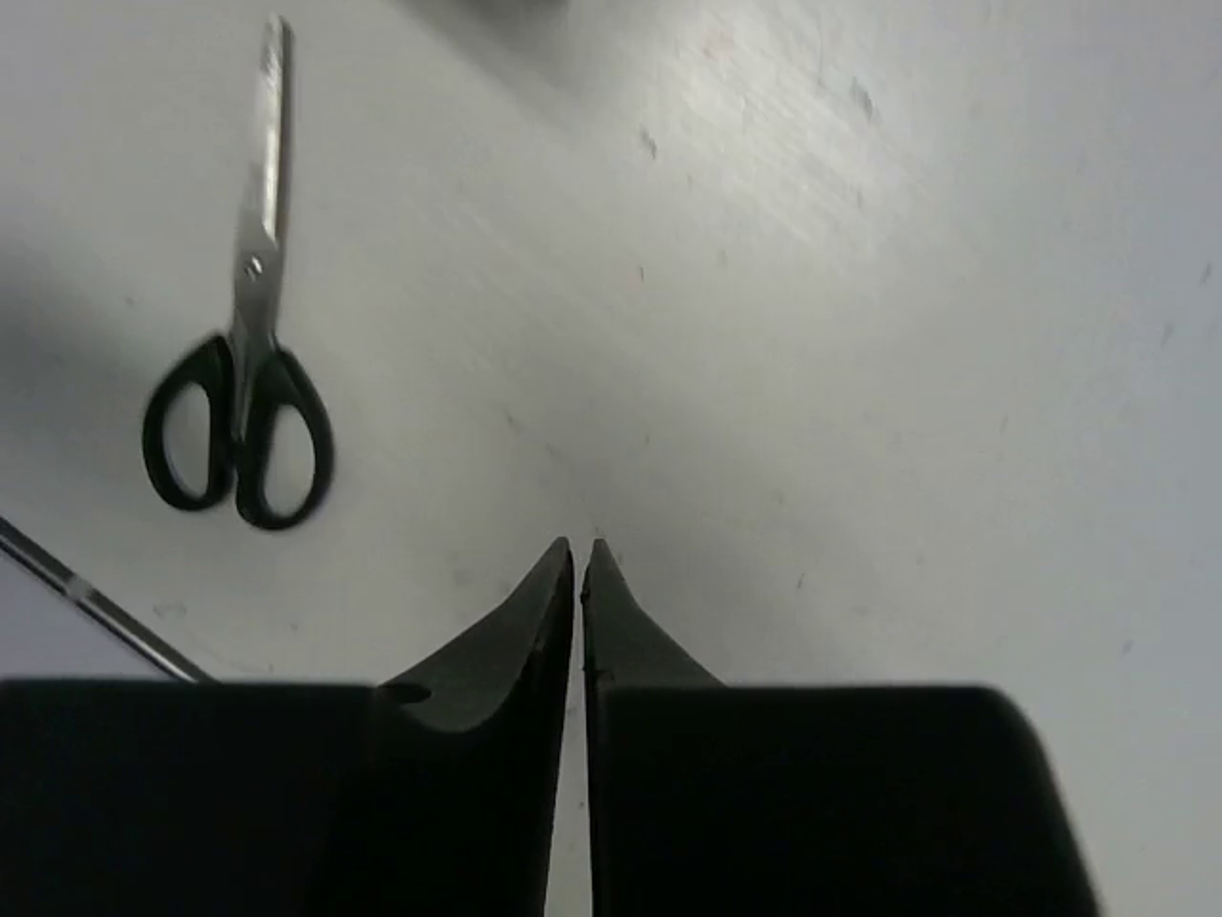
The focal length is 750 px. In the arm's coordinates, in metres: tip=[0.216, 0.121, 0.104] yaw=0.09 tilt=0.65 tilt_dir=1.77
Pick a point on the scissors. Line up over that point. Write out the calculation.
Scissors: pixel (245, 392)
Spot straight below the gripper: (618, 449)
Gap right in the image ≈ -0.124 m
Gap up in the image ≈ 0.017 m
Image right, in the arm's axes = (cos(yaw), sin(yaw)) = (cos(0.09), sin(0.09)) = (0.996, 0.090)
Image up, in the arm's axes = (-sin(yaw), cos(yaw)) = (-0.090, 0.996)
Move = gap right × image right + gap up × image up = -0.124 × (0.996, 0.090) + 0.017 × (-0.090, 0.996) = (-0.125, 0.006) m
Target = tip + move = (0.216, 0.121) + (-0.125, 0.006) = (0.091, 0.127) m
Length of the move = √((-0.125)² + 0.006²) = 0.125 m
Already lined up (within 0.02 m)? 0.125 ≥ 0.02, so no
